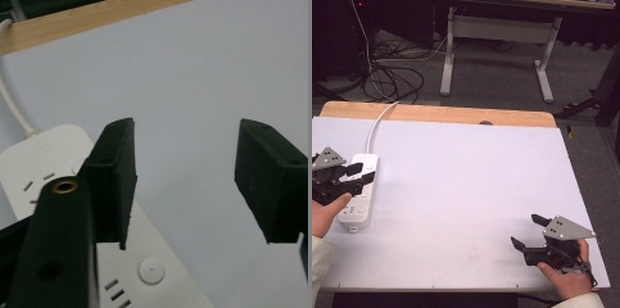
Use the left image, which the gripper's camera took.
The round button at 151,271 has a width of 1.5 cm.
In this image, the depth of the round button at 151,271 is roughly 15.4 cm.
